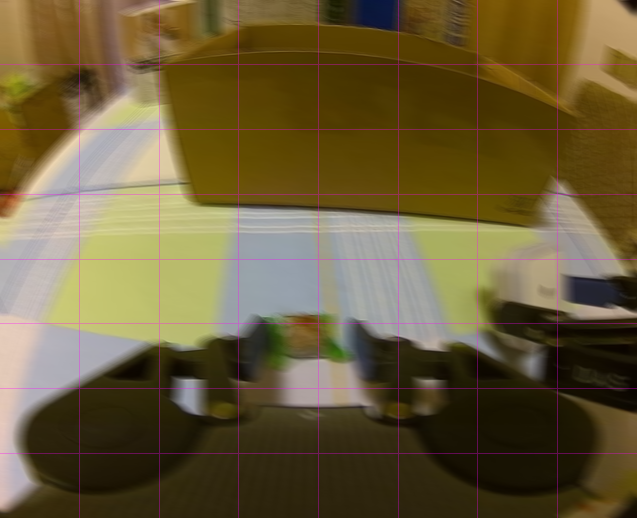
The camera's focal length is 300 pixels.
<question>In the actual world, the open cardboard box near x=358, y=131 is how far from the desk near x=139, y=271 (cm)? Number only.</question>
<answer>18.6</answer>
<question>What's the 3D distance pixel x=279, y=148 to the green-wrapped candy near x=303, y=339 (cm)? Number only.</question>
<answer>13.1</answer>
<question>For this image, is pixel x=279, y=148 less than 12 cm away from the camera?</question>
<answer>no</answer>
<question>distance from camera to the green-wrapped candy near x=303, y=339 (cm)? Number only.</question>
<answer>15.1</answer>
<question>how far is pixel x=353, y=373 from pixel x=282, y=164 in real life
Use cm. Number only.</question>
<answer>15.0</answer>
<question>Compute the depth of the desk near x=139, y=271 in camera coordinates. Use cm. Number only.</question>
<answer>19.4</answer>
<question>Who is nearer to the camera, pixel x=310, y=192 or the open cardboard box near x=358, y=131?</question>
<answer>open cardboard box near x=358, y=131</answer>
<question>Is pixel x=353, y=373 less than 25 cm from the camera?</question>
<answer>yes</answer>
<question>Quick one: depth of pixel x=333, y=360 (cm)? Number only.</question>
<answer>15.7</answer>
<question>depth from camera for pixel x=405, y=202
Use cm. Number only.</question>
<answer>23.4</answer>
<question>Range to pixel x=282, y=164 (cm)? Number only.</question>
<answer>21.2</answer>
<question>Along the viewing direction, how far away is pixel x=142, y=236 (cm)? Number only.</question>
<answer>21.7</answer>
